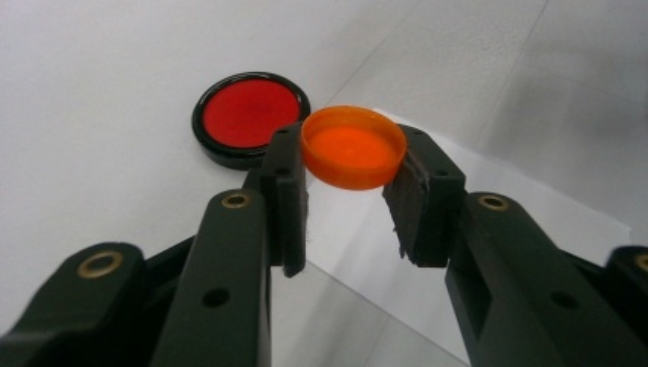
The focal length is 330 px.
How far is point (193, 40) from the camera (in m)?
0.25
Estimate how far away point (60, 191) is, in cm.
17.8
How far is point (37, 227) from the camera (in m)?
0.17
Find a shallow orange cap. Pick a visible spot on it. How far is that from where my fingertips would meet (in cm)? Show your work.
Where the fingertips would meet: at (338, 169), depth ≈ 10.8 cm
Shallow orange cap: at (353, 142), depth ≈ 8.1 cm
Forward = object depth − fingertip depth = 8.1 − 10.8 = -2.7 cm
Right of the fingertips ≈ 0.3 cm
Down from the fingertips ≈ -0.5 cm
Total distance = √(forward² + right² + down²) = √((-2.7)² + 0.3² + (-0.5)²) = 2.8 cm
